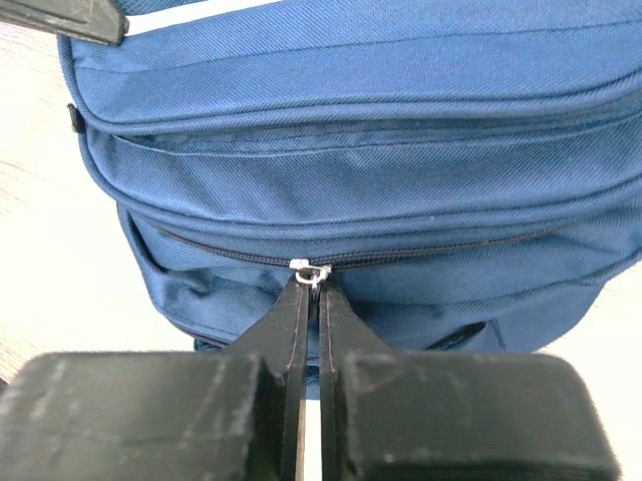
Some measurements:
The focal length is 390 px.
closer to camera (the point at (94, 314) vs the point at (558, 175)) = the point at (558, 175)
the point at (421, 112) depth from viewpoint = 11.3 cm
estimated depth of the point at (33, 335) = 31.8 cm
